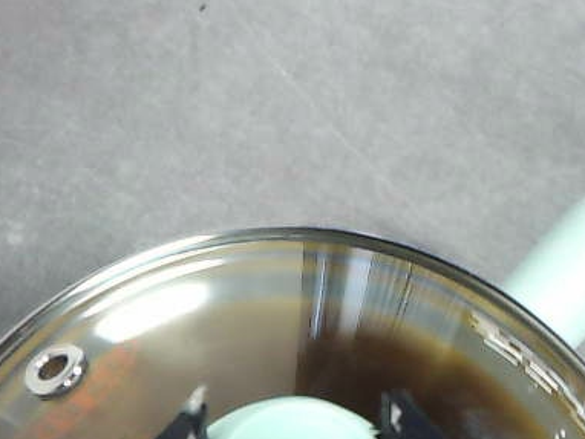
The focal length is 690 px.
Which is further off, the spot at pixel (565, 40) or the lid at (163, 346)?
the spot at pixel (565, 40)

What's the depth to the spot at pixel (473, 5)? Round it. Don't use digits.
forty-four centimetres

Do you think the spot at pixel (556, 109) or the spot at pixel (385, 403) is closer to the camera?
the spot at pixel (385, 403)

